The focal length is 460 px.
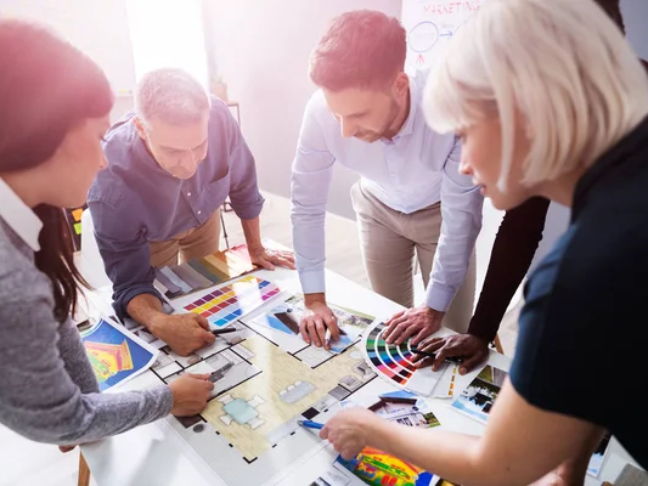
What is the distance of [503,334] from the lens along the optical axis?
7.81ft

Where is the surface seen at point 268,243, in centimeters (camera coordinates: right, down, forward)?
(-21, 0, 175)

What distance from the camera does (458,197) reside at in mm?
1233

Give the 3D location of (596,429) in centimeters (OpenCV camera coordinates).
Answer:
(39, 27, 67)

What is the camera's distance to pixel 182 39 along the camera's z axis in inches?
171

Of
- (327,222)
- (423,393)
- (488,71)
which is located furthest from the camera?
(327,222)

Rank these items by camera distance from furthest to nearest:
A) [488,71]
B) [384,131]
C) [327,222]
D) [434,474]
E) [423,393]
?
[327,222] → [384,131] → [423,393] → [434,474] → [488,71]

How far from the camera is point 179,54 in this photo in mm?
4410

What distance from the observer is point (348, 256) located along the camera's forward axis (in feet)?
10.9

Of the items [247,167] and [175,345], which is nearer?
[175,345]

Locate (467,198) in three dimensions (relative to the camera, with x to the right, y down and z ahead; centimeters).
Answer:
(38, -12, 122)

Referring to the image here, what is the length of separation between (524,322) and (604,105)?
0.25 metres

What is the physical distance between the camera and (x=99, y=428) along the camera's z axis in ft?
2.46

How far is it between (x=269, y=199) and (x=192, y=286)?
9.49 feet

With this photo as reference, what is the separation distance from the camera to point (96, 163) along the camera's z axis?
77 centimetres

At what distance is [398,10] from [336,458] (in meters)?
2.70

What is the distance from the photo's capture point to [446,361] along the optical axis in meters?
1.06

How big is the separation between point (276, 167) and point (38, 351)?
368cm

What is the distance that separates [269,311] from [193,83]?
0.67 meters

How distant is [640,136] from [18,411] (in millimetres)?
829

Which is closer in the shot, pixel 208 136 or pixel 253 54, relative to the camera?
pixel 208 136

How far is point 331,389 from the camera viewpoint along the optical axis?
99 centimetres

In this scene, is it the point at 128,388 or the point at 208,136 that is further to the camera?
the point at 208,136
